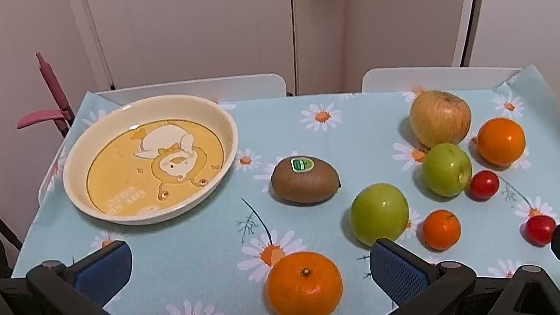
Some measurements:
1. Toward the kiwi in the image: is the large yellow-red apple moved up or down? Answer in JSON.
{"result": "down"}
2. Direction check: does moving the kiwi to the cream plate seen at [151, 158] mean going left or right in the image? Answer in JSON.
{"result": "left"}
3. State whether the kiwi lies to the right or left of the pink handle as seen in the image. Answer in JSON.
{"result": "right"}
